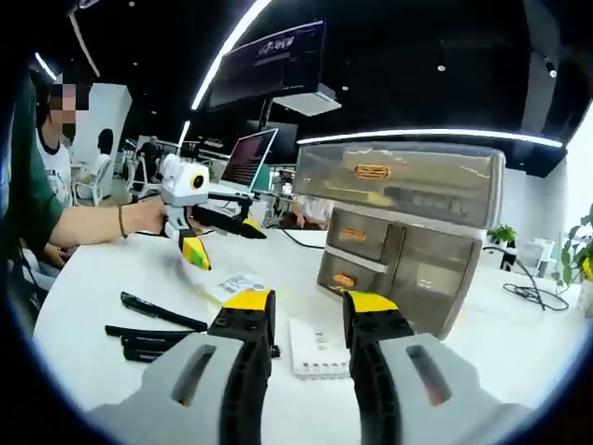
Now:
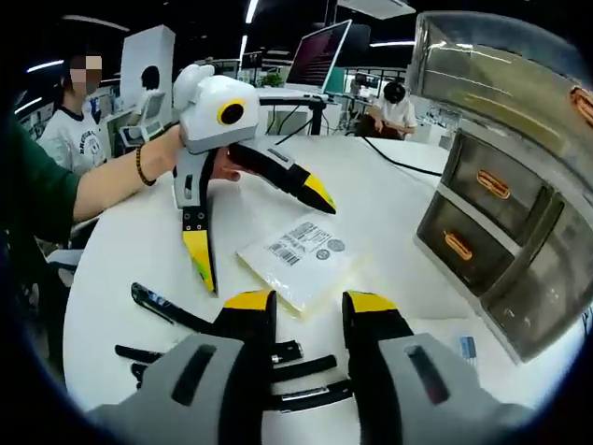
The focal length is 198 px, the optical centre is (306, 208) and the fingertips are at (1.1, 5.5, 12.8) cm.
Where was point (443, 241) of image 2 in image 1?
[333, 280]
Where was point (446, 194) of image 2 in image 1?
[330, 251]
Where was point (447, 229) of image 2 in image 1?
[336, 272]
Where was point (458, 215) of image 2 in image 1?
[340, 262]
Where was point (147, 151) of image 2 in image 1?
[128, 210]
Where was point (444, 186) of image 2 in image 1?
[328, 246]
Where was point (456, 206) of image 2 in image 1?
[337, 256]
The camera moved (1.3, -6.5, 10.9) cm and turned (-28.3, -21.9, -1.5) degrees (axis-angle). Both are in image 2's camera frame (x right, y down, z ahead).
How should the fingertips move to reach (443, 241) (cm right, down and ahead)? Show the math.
In image 1: (333, 280)
Lens distortion: significant, but it mostly cancels in the depth
With the camera's turn undone = (333, 280) rotated by (28.3, 21.9, 1.5) degrees = (415, 182)
Disparity in y = 182 − 241 = -59 px
Pixels from centre = 182 − 208 = -26 px
Depth = (focal length × move down − pixels from centre × move ahead) / disparity = (198 × (-6.5) − (-26) × 10.9) / (-59) = (-1287 − (-283.4)) / (-59) = -1003.6 / (-59) = 17.0 cm
Right of the camera ≈ 14.4 cm
Down from the camera ≈ 3.5 cm
Offset = (right, down, depth) − fingertips = (14.4, 3.5, 17.0) − (1.1, 5.5, 12.8) = (13.3, -2.0, 4.2) cm
Between the fingers? no
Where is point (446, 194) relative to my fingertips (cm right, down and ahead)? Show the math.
In image 1: (330, 251)
Lens distortion: too large to triangulate
Estimated depth ≈ 16.2 cm
Right of the camera ≈ 14.1 cm
Down from the camera ≈ -1.3 cm
Offset = (right, down, depth) − fingertips = (14.1, -1.3, 16.2) − (1.1, 5.5, 12.8) = (13.0, -6.8, 3.4) cm
Between the fingers? no
